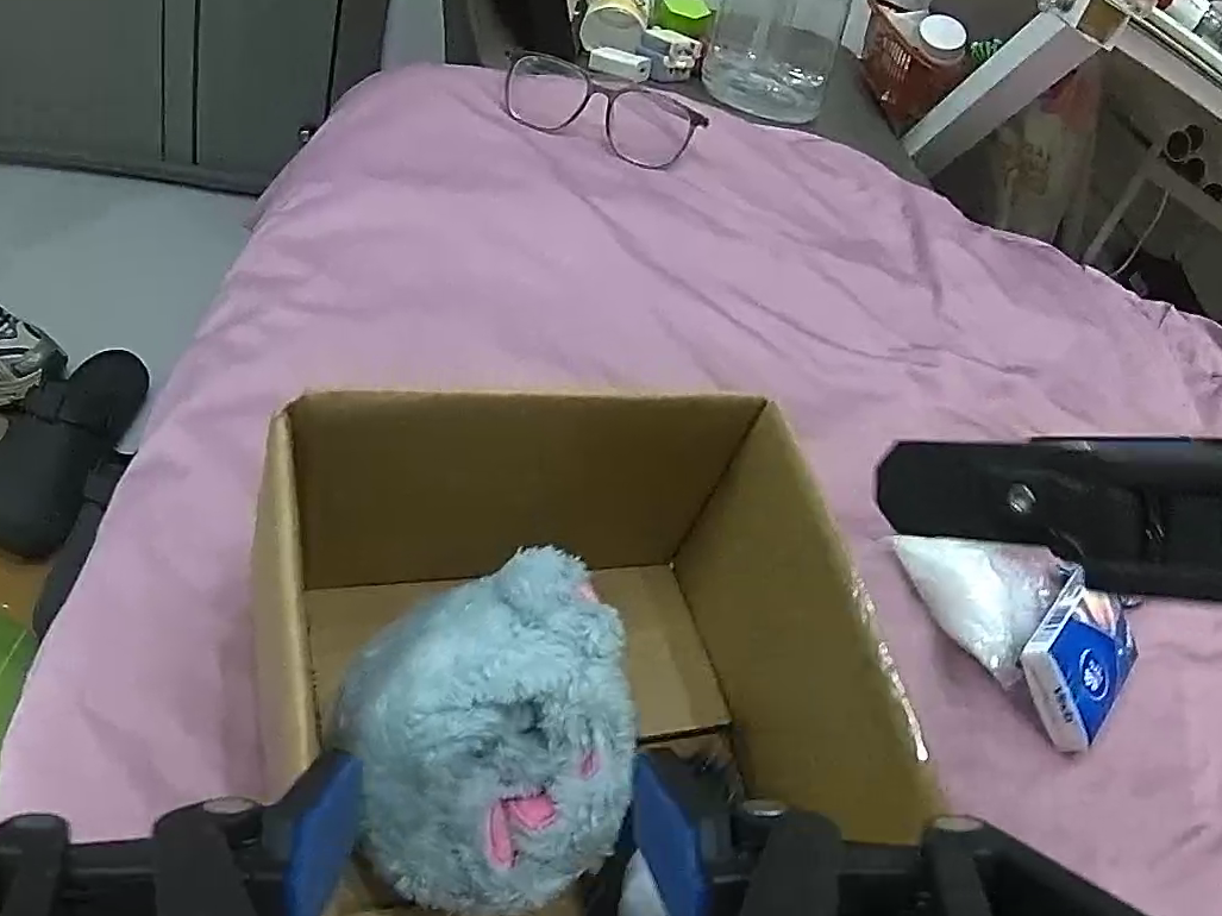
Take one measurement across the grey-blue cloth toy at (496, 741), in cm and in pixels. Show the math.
Real span ≈ 8.8 cm
Edge pixels: (424, 603), (570, 883)
Apparent span = √((570 − 424)² + (883 − 603)²) = 316 px
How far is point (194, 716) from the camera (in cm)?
27.3
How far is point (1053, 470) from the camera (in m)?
0.123
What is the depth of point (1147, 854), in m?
0.293
